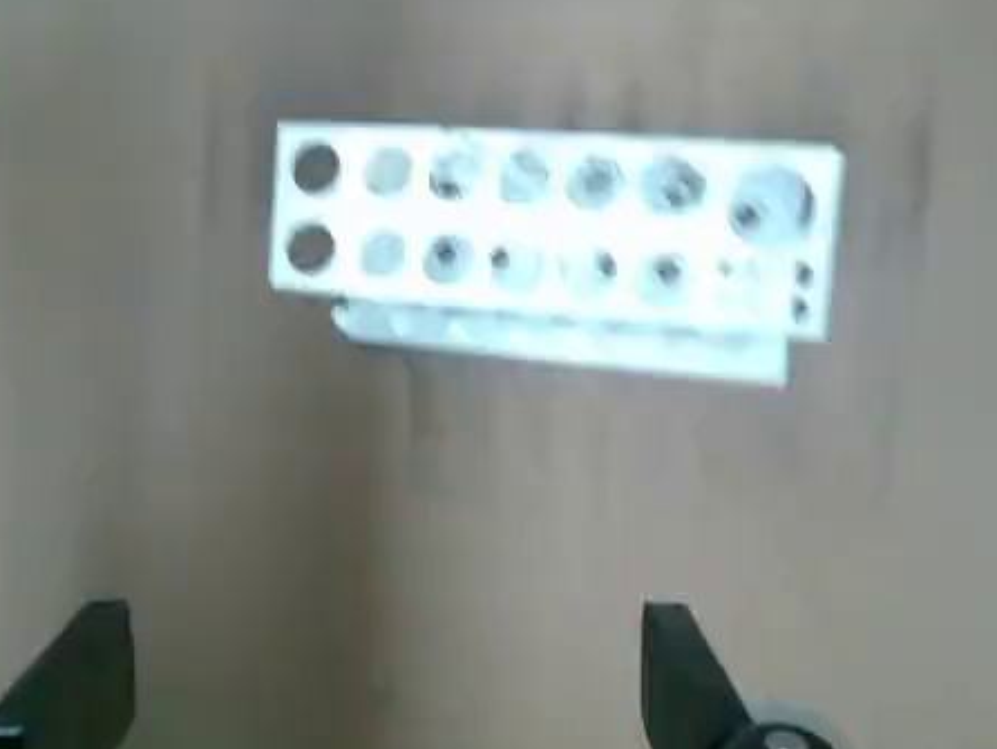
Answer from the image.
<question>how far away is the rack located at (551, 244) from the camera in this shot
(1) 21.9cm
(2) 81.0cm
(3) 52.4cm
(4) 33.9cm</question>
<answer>(4)</answer>
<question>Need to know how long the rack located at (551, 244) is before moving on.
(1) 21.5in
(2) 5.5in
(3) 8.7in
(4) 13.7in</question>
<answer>(3)</answer>
